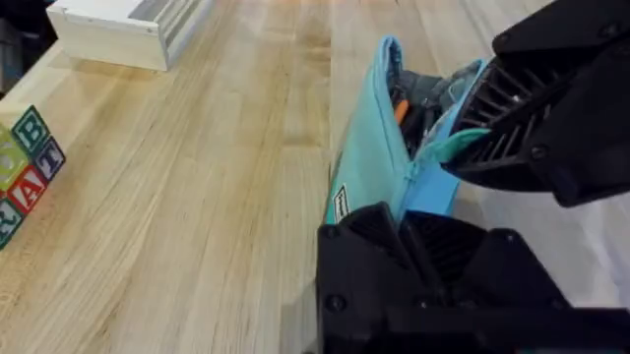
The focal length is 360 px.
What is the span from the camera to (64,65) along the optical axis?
38.8 cm

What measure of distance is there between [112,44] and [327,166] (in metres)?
0.265

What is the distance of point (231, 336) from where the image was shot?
233 millimetres

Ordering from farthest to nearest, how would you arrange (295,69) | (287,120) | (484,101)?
1. (295,69)
2. (287,120)
3. (484,101)

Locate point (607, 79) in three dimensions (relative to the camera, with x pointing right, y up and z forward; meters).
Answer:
(0.106, 0.036, 0.128)

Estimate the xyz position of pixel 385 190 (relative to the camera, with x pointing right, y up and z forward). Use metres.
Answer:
(0.040, -0.005, 0.197)

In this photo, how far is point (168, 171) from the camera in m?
0.312

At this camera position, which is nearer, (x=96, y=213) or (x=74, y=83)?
(x=96, y=213)

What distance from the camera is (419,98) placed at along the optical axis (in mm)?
349

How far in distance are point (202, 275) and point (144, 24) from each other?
263mm

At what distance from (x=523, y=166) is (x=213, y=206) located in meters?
0.225

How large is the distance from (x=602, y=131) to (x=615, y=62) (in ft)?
0.089

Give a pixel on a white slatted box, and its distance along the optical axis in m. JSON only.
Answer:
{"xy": [124, 28], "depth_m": 0.363}

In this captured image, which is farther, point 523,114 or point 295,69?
point 295,69

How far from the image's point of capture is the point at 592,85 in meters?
0.131

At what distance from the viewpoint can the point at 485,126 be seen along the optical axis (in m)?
0.180

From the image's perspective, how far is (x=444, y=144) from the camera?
187 millimetres

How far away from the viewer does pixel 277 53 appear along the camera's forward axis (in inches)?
17.46
